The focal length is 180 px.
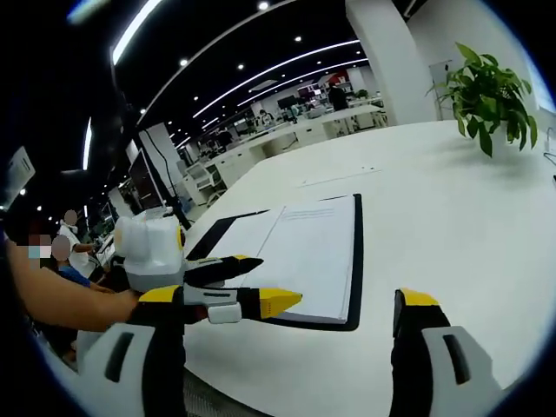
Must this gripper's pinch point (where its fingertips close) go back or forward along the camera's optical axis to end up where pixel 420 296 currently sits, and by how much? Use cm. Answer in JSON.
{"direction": "back", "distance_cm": 5.2}

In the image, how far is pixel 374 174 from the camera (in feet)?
1.535

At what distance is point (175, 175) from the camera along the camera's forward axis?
3.993 m

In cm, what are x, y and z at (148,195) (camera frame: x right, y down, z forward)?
(-55.7, -6.8, 59.0)

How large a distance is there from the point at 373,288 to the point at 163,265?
24.8cm

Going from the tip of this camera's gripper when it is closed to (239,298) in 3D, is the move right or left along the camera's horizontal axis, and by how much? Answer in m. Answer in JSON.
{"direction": "left", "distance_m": 0.050}

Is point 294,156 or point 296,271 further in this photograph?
point 294,156

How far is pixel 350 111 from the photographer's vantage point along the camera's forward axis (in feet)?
7.734

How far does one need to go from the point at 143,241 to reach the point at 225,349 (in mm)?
196

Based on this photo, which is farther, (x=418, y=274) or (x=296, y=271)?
(x=296, y=271)

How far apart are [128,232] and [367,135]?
3.324 ft

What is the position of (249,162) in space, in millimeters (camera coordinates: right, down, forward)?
(-542, -757, 2681)

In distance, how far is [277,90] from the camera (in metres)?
5.437

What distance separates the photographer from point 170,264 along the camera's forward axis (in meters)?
0.141

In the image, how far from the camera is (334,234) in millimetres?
320

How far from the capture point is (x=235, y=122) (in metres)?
5.513

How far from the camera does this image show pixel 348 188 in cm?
46.3

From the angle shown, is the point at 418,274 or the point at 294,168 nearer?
the point at 418,274

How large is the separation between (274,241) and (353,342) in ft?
0.843

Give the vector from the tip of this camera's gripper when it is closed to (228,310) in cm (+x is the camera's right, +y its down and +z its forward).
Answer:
(-5.8, 3.3, 2.7)

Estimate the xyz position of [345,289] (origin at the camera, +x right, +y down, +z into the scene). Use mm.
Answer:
(79, 102, 219)

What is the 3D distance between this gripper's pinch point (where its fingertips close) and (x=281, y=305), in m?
0.067

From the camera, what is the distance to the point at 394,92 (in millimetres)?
1777

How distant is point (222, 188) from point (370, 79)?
20.710 feet

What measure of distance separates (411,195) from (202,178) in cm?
345.6

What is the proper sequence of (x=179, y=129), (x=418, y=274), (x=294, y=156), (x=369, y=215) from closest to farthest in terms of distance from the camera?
(x=418, y=274) < (x=369, y=215) < (x=294, y=156) < (x=179, y=129)

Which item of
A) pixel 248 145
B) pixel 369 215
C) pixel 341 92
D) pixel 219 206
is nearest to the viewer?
pixel 369 215
